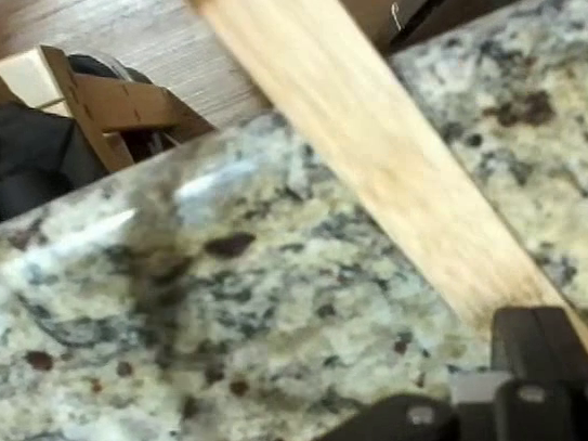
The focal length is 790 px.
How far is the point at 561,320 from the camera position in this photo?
0.16 m

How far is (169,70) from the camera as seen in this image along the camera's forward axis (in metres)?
1.07

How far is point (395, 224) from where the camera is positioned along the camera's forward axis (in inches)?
6.70

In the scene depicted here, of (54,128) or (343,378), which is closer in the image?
(343,378)

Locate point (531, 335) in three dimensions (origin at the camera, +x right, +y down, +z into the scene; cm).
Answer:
(4.6, 2.2, 14.9)

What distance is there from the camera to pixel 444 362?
0.17 meters

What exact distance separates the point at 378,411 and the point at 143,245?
0.08 m

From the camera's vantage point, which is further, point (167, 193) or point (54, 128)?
point (54, 128)

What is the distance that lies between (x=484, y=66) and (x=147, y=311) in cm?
9.0

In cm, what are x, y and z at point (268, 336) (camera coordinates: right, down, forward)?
(-0.6, 2.6, 17.7)

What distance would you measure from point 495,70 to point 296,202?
0.166 feet

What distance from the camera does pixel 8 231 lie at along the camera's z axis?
18.4 centimetres

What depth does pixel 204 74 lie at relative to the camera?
3.484 feet

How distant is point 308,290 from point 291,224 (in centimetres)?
1.5

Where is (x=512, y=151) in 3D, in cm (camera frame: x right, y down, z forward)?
(4.7, -1.5, 16.8)

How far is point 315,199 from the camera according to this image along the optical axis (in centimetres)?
17.3

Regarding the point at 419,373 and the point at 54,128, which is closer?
the point at 419,373

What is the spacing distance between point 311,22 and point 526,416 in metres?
0.09

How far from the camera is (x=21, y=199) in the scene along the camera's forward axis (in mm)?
551

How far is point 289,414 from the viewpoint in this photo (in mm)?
178
